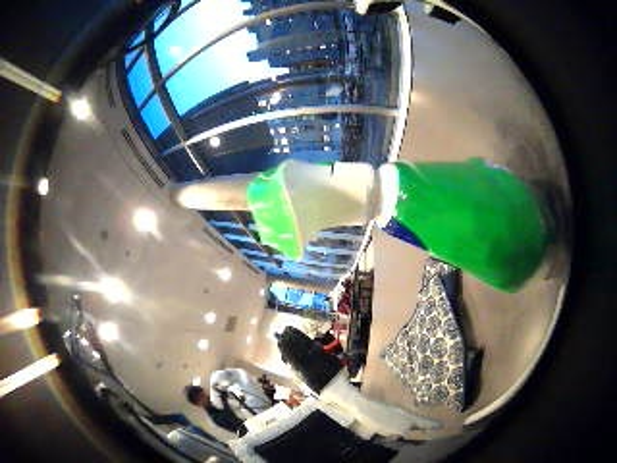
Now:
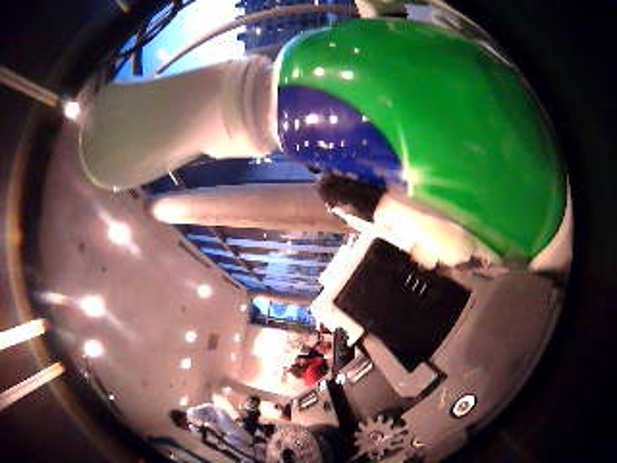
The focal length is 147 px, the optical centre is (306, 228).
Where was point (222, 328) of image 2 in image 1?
[240, 312]
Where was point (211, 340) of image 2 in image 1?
[228, 323]
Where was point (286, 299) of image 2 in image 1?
[303, 286]
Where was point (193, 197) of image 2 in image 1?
[220, 186]
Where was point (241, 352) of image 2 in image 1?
[257, 335]
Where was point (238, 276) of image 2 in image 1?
[258, 262]
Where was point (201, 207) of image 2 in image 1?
[228, 193]
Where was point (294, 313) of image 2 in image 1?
[309, 300]
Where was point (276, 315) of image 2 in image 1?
[292, 301]
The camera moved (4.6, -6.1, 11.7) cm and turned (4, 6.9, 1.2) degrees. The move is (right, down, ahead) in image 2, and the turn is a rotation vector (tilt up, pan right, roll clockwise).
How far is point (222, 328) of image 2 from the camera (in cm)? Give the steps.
Same point in image 1: (240, 312)
Lens distortion: too large to triangulate
Estimated depth ≈ 419.7 cm
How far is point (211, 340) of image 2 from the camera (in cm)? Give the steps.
Same point in image 1: (228, 323)
Lens distortion: too large to triangulate
Estimated depth ≈ 348.5 cm
